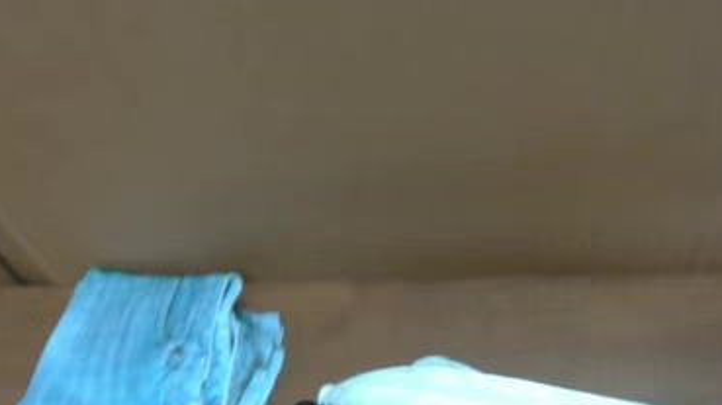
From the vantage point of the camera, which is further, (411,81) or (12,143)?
(12,143)

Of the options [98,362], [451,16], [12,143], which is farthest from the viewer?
[98,362]

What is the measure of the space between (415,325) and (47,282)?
0.500 meters

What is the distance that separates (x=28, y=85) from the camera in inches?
23.06

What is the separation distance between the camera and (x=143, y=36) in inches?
21.16

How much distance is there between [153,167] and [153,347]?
208mm

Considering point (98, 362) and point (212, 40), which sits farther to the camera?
point (98, 362)

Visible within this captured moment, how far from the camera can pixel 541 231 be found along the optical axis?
2.351ft

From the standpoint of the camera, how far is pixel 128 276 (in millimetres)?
788

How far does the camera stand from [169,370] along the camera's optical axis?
690 millimetres

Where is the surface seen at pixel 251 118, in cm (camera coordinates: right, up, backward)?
(-10.5, 8.0, -60.5)

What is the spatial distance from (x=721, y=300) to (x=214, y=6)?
0.632m

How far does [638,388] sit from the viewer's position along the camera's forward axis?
0.666 meters

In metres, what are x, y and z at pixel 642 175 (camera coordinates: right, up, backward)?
(0.281, 0.027, -0.642)

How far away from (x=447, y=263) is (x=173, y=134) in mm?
353

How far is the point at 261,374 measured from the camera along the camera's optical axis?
2.306 ft

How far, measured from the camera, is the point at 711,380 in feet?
2.174

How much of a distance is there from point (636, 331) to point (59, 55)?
2.152 feet

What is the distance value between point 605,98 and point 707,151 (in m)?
0.130

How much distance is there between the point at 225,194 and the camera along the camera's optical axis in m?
0.690

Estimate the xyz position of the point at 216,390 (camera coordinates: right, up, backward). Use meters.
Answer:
(-0.153, -0.197, -0.661)

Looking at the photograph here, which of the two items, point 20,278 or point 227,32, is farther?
point 20,278

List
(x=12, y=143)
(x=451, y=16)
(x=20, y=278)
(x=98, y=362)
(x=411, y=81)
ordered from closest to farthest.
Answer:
(x=451, y=16) → (x=411, y=81) → (x=12, y=143) → (x=98, y=362) → (x=20, y=278)
